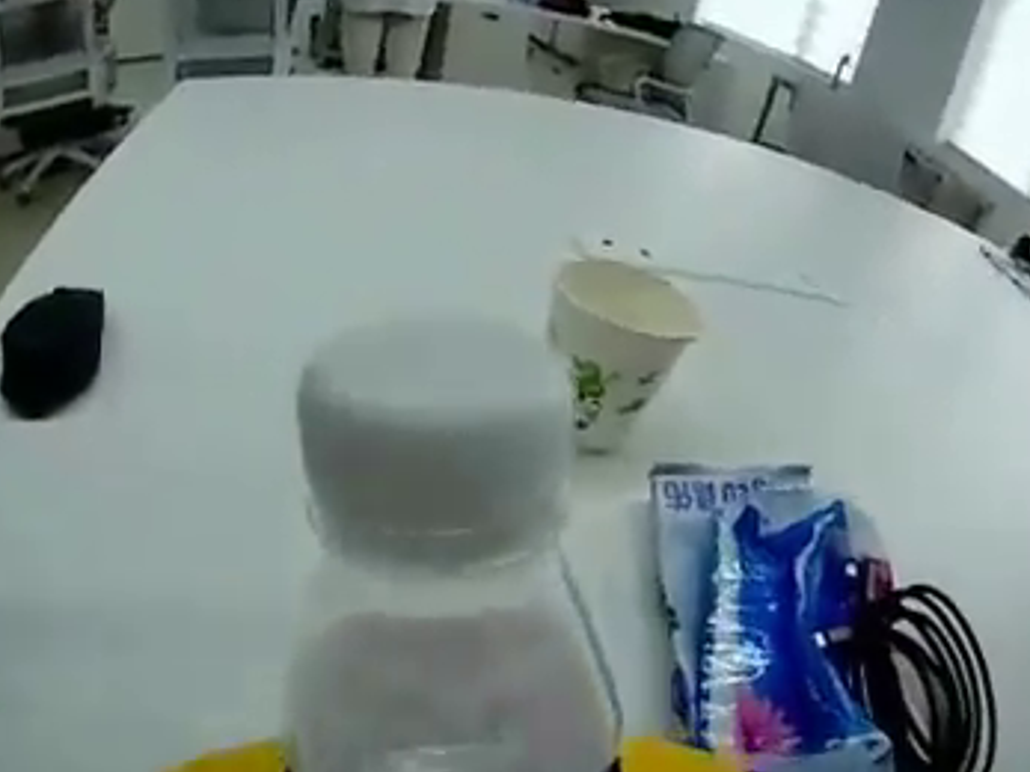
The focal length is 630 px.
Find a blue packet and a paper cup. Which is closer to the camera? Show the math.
Blue packet: at (770, 636), depth ≈ 22.8 cm
Paper cup: at (624, 345), depth ≈ 26.6 cm
Depths: 22.8 < 26.6
Answer: blue packet
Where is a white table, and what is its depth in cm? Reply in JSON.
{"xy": [167, 535], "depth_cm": 24.8}
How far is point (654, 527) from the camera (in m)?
0.288
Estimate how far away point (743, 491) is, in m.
0.285
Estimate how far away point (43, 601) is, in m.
0.215
